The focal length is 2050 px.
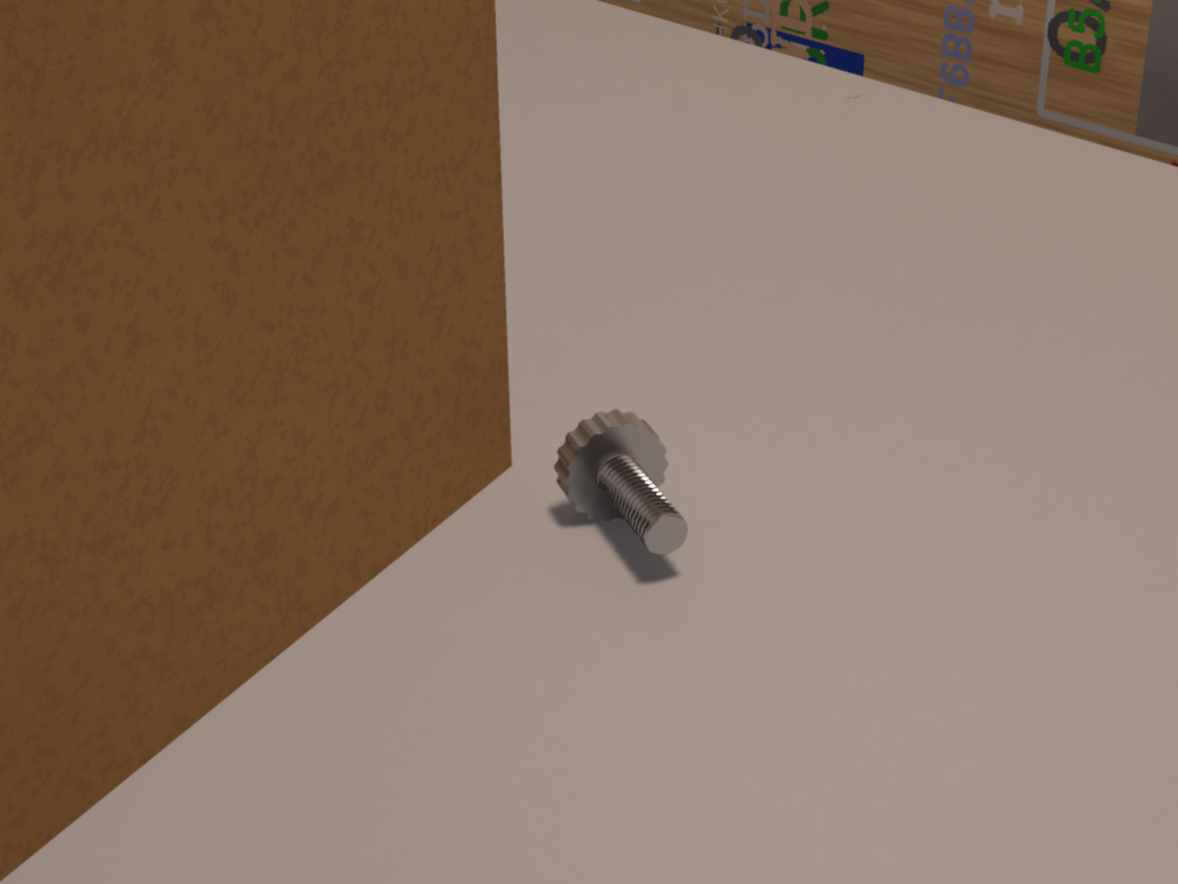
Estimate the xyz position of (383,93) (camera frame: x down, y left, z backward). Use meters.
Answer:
(-0.066, 0.039, -0.390)

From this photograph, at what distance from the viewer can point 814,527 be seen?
44.6cm

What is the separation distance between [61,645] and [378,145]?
0.11 metres

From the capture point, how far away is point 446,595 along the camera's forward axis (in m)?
0.42

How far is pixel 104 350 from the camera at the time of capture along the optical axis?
34.1 centimetres

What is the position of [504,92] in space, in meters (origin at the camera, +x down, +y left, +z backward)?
(-0.115, 0.028, -0.677)

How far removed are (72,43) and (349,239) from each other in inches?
3.41

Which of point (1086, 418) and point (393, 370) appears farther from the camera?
point (1086, 418)

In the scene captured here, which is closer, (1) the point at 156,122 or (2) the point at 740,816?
(1) the point at 156,122

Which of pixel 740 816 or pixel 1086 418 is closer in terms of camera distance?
pixel 740 816

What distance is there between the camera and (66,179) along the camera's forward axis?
0.32 metres

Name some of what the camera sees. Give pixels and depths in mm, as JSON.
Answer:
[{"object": "bolt", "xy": [620, 477], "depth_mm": 435}]

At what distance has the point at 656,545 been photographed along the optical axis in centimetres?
42.2

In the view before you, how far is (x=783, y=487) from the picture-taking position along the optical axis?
1.511 ft

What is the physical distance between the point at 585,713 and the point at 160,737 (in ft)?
0.26

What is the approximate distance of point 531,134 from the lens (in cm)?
64.5

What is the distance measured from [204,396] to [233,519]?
0.03 meters

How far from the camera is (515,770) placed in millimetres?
376
